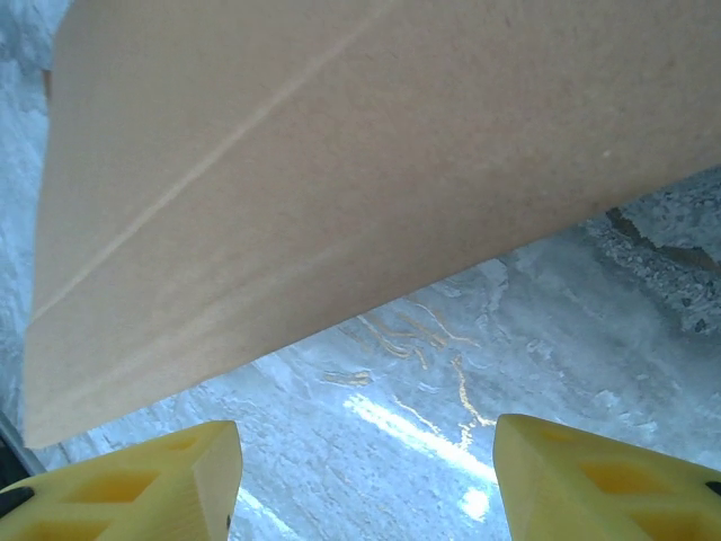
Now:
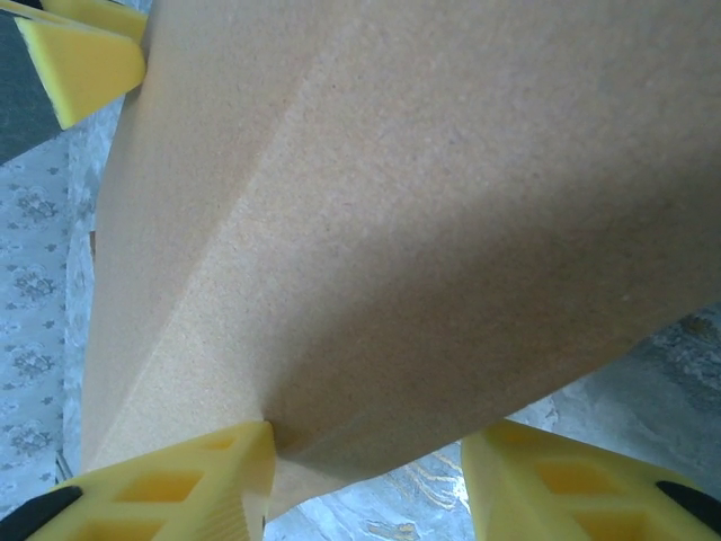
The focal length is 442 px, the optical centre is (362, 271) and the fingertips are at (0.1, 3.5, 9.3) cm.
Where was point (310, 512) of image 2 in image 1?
[266, 368]
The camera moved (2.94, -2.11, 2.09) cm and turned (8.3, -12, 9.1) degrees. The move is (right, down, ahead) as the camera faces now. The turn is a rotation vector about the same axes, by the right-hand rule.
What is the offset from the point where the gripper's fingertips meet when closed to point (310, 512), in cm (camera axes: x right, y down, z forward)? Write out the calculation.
In image 1: (266, 368)
Lens distortion: small
Corrected for the turn = (266, 368) rotated by (-8.3, 12, -9.1) degrees = (380, 442)
Disparity in x = 380 - 310 = 70 px
Pixels from centre = 380 - 362 = 18 px
Depth = (focal length * move right - pixels from centre * move ahead) / disparity = (442 * 2.94 - 18 * 2.09) / 70 = (1299.48 - 37.62) / 70 = 1261.86 / 70 = 18.0 cm
Right of the camera = (x - centre x) * depth / focal length = (310 - 362) * 18.0 / 442 = -2.1 cm
Down from the camera = (y - centre y) * depth / focal length = (512 - 271) * 18.0 / 442 = 9.8 cm
Offset = (right, down, depth) - fingertips = (-2.1, 9.8, 18.0) - (0.1, 3.5, 9.3) = (-2.2, 6.3, 8.7) cm
Between the fingers? no
